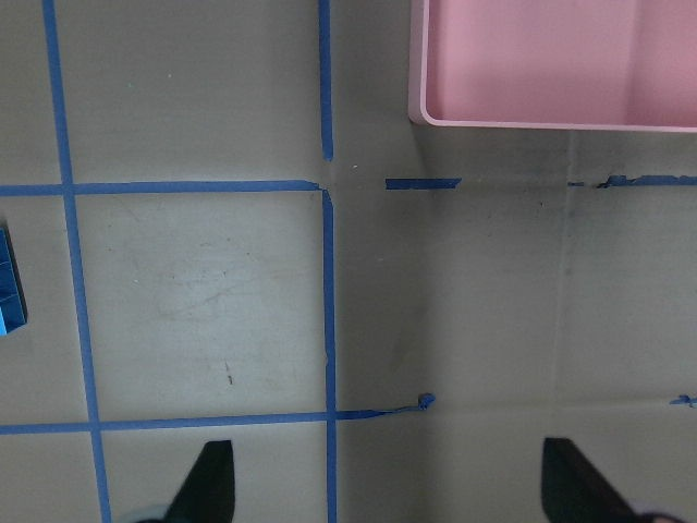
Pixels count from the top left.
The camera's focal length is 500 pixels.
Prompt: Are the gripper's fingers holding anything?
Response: No, nothing.

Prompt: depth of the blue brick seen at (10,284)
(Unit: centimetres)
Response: Around 47.0 cm.

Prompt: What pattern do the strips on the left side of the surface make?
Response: A grid.

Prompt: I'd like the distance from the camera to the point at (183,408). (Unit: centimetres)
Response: Its depth is about 51.5 cm.

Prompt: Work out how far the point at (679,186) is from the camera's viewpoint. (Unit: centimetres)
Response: Approximately 51.0 cm.

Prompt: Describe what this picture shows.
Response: A grey surface marked with blue tape lines, with part of a pink tray at the top right, a blue object at the left edge and two dark gripper fingers at the bottom.

